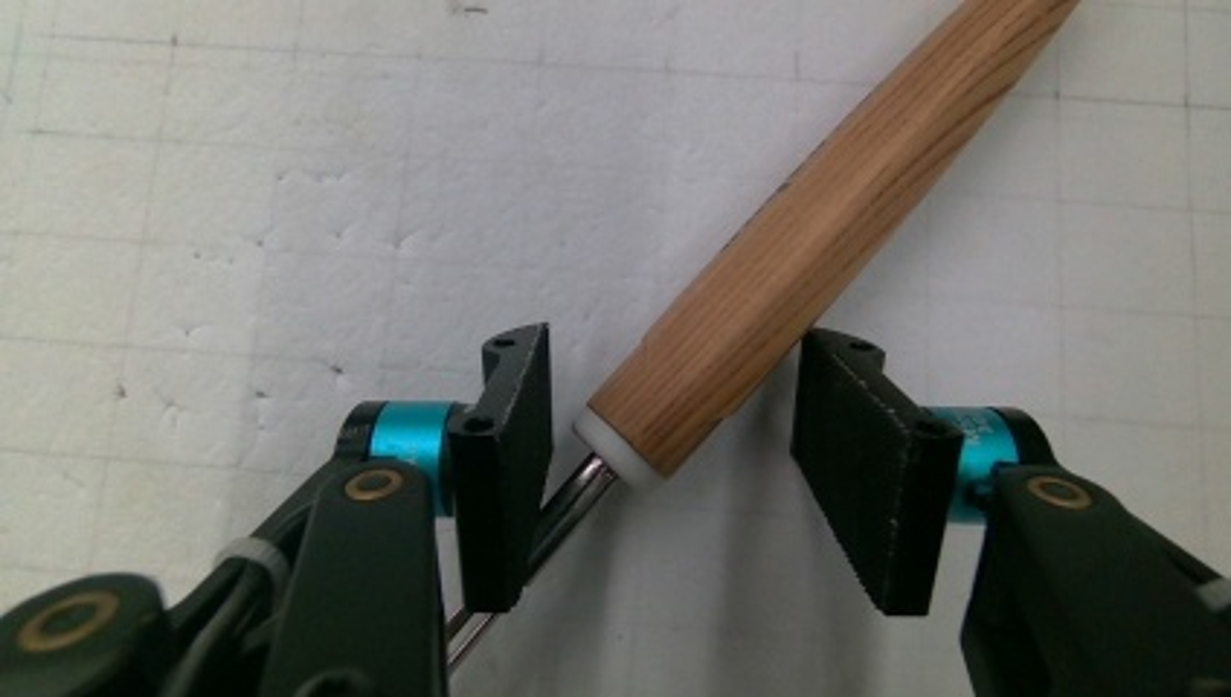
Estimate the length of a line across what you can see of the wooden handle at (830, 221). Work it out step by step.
Real span ≈ 1.7 cm
Edges: (788, 183), (870, 257)
Apparent span = √((870 − 788)² + (257 − 183)²) = 110 px
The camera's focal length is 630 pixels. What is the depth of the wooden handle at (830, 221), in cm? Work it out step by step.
Distance from the camera = focal length × real span ÷ apparent span = 630 × 1.7 ÷ 110 = 9.7 cm
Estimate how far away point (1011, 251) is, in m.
0.113
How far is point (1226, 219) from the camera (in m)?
0.113
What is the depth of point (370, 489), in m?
0.064
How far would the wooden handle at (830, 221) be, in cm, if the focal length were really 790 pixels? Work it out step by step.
Distance from the camera = focal length × real span ÷ apparent span = 790 × 1.7 ÷ 110 = 12.2 cm
